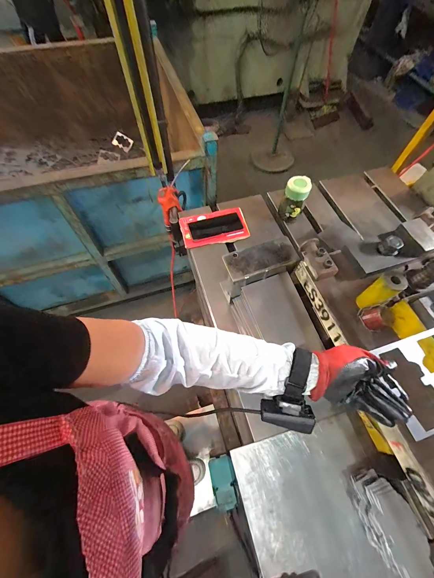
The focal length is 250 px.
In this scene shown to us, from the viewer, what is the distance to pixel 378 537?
0.401 m

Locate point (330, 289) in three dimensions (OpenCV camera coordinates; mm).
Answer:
(240, 0, 528)

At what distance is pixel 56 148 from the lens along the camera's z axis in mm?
1503

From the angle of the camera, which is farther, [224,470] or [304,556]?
[224,470]

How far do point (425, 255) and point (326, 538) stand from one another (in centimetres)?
58.1

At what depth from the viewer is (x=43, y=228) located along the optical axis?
1016 millimetres

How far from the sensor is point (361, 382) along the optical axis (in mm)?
361

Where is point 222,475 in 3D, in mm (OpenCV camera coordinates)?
(22, 788, 1049)

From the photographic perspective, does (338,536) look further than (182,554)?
No

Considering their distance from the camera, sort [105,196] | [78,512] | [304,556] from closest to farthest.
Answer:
[78,512]
[304,556]
[105,196]

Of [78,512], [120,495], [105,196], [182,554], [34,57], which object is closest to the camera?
[78,512]

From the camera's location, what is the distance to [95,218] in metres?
1.084

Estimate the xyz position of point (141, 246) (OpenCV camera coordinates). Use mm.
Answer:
(-383, -216, 1255)

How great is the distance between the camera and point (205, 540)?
1.111 metres

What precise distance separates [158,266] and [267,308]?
95.0 centimetres

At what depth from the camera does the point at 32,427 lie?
0.190 m

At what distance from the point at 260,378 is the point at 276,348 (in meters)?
0.047

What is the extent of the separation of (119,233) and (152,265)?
0.262 m

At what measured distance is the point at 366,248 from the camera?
0.545 m

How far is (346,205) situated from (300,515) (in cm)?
84.0

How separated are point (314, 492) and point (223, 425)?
0.789 m

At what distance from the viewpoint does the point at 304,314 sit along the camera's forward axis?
60.6 cm

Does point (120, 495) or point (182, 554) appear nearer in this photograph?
point (120, 495)
